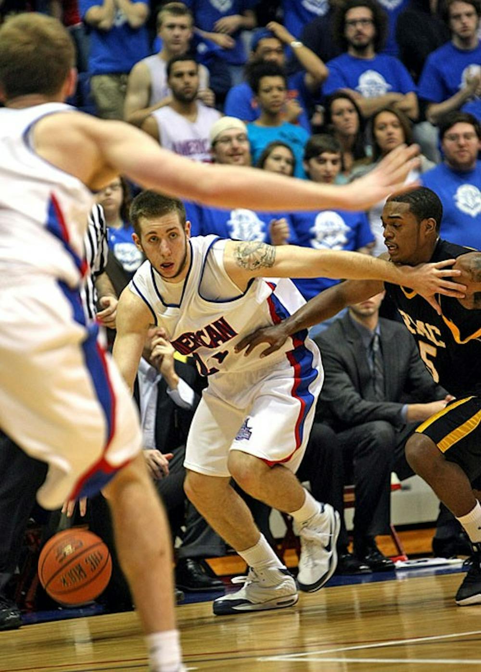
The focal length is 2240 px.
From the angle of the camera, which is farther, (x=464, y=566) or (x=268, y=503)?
(x=464, y=566)

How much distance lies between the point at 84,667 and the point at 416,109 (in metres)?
13.3

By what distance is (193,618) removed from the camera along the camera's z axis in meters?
11.6

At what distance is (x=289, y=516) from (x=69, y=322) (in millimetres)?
9356

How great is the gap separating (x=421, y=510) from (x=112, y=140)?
35.4 feet

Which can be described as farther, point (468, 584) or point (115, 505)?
point (468, 584)

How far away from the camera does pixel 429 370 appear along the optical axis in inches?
451

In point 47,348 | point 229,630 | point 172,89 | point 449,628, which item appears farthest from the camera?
point 172,89

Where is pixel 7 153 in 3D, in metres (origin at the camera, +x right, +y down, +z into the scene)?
(-0.66, -0.52, 6.36)

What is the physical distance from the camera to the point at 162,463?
13.6 metres

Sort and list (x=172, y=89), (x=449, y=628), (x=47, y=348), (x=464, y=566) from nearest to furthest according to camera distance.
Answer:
1. (x=47, y=348)
2. (x=449, y=628)
3. (x=464, y=566)
4. (x=172, y=89)

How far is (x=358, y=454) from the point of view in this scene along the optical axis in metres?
15.2

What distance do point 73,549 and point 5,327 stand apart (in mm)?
6138

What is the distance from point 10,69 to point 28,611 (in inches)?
311

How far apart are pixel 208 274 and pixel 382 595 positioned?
203 centimetres

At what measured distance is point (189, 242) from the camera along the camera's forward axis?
11.1 metres

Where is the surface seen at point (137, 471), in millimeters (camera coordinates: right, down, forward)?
(-299, 394, 6520)

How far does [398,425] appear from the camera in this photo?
15375 millimetres

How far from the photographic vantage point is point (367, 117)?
21.0 meters

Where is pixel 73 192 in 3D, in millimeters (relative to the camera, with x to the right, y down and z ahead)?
(-475, -408, 6375)

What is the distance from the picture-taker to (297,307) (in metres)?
11.8

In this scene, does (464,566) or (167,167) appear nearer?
(167,167)

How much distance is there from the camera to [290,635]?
9461 millimetres
